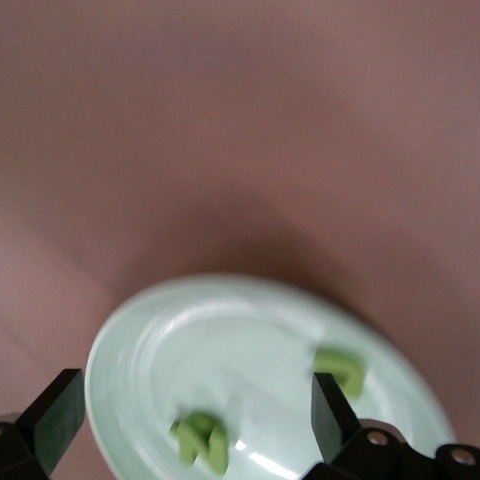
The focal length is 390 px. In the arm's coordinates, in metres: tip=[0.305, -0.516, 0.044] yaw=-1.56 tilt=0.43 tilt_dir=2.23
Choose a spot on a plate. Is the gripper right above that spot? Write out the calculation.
Plate: at (223, 345)
Spot straight below the gripper: (230, 338)
Gap right in the image ≈ -0.004 m
Gap up in the image ≈ -0.006 m
Image right, in the arm's axes = (cos(yaw), sin(yaw)) = (cos(-1.56), sin(-1.56)) = (0.011, -1.000)
Image up, in the arm's axes = (-sin(yaw), cos(yaw)) = (1.000, 0.011)
Move = gap right × image right + gap up × image up = -0.004 × (0.011, -1.000) + (-0.006) × (1.000, 0.011) = (-0.006, 0.004) m
Target = tip + move = (0.305, -0.516) + (-0.006, 0.004) = (0.299, -0.512) m
Length of the move = √((-0.006)² + 0.004²) = 0.007 m
Lined up (within 0.02 m)? 0.007 < 0.02, so yes
